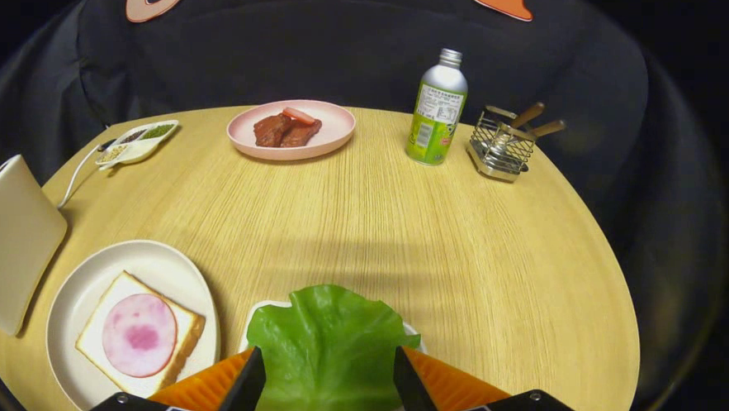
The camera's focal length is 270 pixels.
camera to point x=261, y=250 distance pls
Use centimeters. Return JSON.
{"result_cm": 24.3}
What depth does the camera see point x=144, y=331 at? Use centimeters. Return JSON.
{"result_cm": 13.1}
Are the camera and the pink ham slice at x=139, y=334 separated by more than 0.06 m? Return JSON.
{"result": true}
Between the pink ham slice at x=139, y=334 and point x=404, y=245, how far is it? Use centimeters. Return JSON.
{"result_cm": 25.9}
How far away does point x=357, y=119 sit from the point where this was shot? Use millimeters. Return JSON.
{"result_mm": 489}
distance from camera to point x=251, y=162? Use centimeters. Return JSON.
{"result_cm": 36.2}
